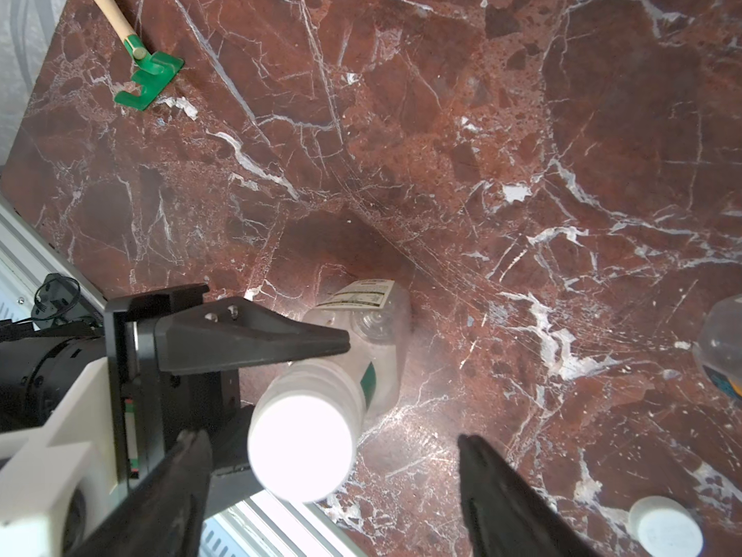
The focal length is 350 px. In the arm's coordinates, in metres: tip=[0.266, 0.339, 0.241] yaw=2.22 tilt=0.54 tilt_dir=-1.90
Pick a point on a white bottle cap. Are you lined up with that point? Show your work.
White bottle cap: pixel (305, 429)
Going straight down, the gripper lands at: (359, 401)
Error right in the picture ≈ -0.017 m
Error up in the picture ≈ -0.008 m
Picture right, in the arm's axes = (cos(yaw), sin(yaw)) = (cos(2.22), sin(2.22)) = (-0.605, 0.797)
Picture up, in the arm's axes = (-sin(yaw), cos(yaw)) = (-0.797, -0.605)
Move = error right × picture right + error up × picture up = -0.017 × (-0.605, 0.797) + (-0.008) × (-0.797, -0.605) = (0.017, -0.009) m
New position = tip + move = (0.266, 0.339) + (0.017, -0.009) = (0.283, 0.330) m
Distance to move = √(0.017² + (-0.009)²) = 0.019 m
Lined up (within 0.02 m)? 0.019 < 0.02, so yes
